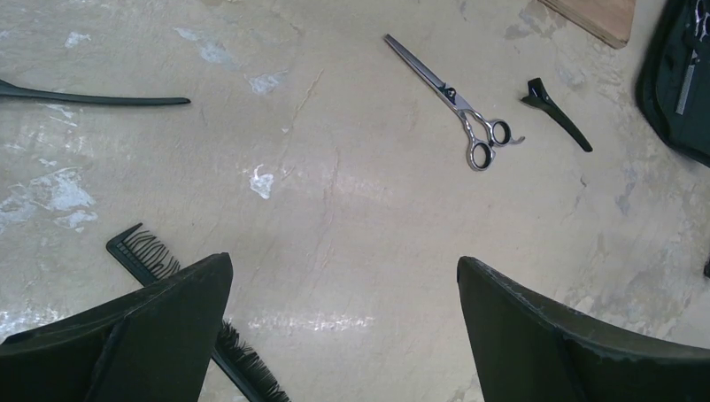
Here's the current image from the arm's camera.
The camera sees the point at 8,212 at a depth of 209 mm.
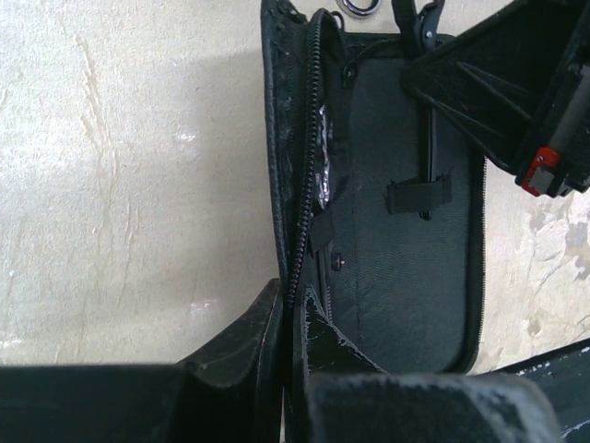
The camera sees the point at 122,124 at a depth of 180 mm.
